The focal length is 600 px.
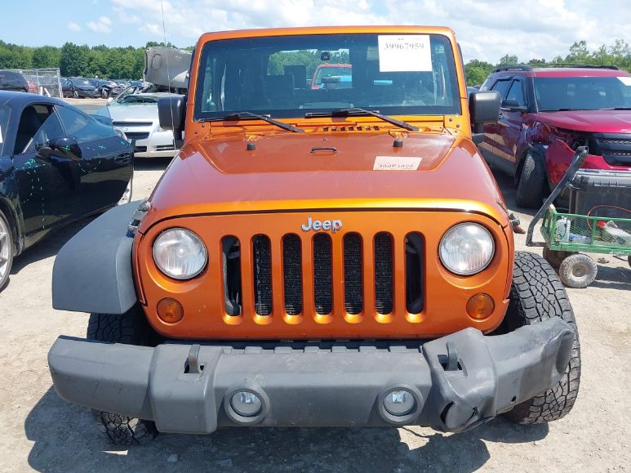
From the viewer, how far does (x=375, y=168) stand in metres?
2.60

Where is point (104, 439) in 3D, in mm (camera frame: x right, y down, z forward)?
(-1057, 1020, 3040)

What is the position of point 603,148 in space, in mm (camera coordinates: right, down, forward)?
(3092, -946, 6450)

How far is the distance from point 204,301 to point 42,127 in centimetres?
426

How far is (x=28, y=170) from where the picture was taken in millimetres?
5264

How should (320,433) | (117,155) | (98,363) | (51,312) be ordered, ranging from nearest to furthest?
(98,363) < (320,433) < (51,312) < (117,155)

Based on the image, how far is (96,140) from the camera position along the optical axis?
654 centimetres

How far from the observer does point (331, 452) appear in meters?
2.93

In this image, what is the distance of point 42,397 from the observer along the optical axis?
344 cm

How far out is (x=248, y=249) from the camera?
231cm

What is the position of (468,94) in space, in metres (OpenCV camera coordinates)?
(0.96, -0.89, 3.77)

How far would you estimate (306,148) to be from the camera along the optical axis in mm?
2990

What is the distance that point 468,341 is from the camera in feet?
7.37

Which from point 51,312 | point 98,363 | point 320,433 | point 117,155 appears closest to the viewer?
point 98,363

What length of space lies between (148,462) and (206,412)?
37.1 inches

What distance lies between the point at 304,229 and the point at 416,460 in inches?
52.6

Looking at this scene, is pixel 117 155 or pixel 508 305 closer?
pixel 508 305

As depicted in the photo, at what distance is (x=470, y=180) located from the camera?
2532mm

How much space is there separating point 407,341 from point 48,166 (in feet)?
14.0

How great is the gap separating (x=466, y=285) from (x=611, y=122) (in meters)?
5.19

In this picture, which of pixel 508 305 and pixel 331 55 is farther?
pixel 331 55

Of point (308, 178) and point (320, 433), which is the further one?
point (320, 433)

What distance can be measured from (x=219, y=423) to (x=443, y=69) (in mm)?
2464
